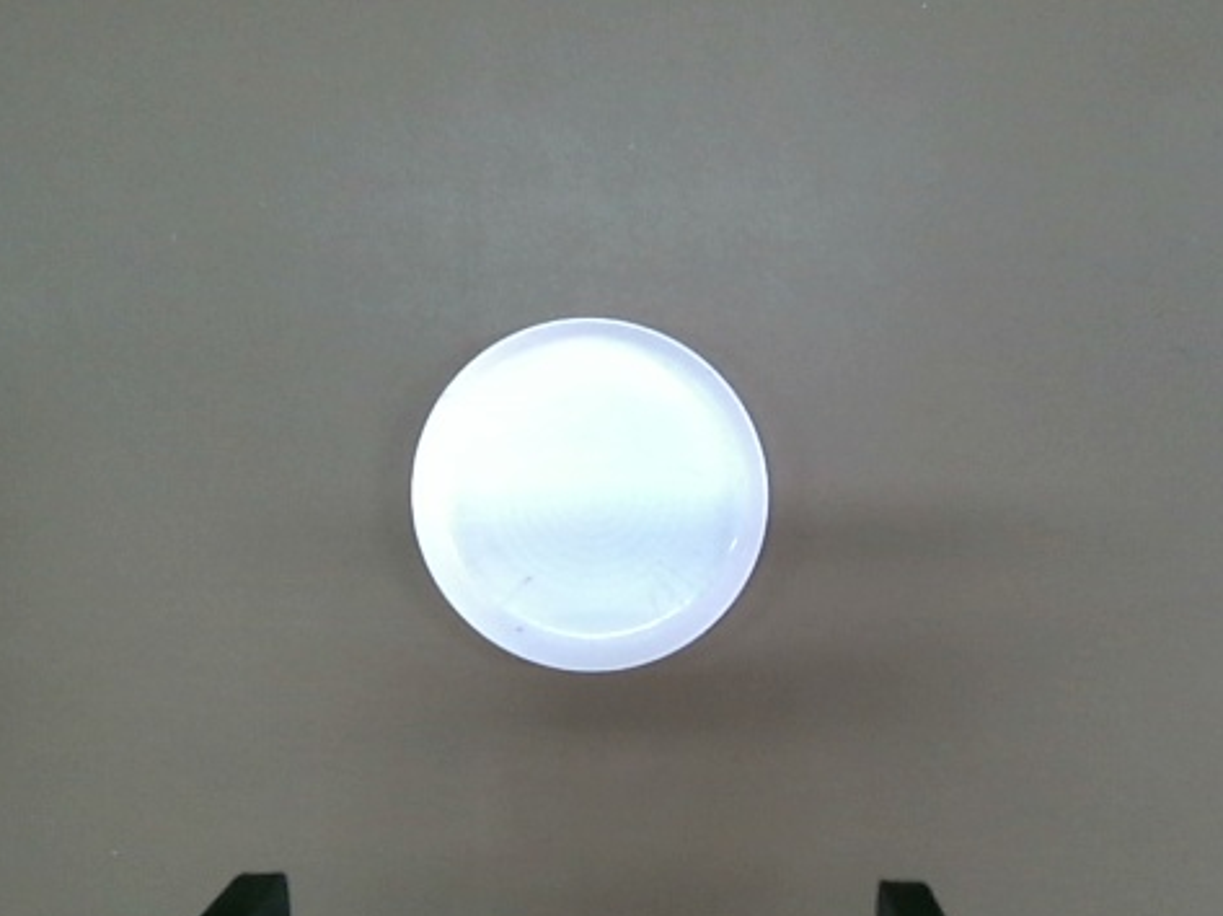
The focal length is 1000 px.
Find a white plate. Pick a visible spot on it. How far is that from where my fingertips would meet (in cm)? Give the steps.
Where the fingertips would meet: pixel (592, 904), depth ≈ 16.4 cm
White plate: pixel (593, 492), depth ≈ 52.3 cm
Forward = object depth - fingertip depth = 52.3 - 16.4 = 35.9 cm
Right of the fingertips ≈ -2.3 cm
Down from the fingertips ≈ -8.4 cm
Total distance = √(forward² + right² + down²) = √(35.9² + (-2.3)² + (-8.4)²) = 36.9 cm
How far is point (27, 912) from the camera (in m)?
0.575
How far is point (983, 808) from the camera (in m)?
0.559
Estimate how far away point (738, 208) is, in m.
0.506
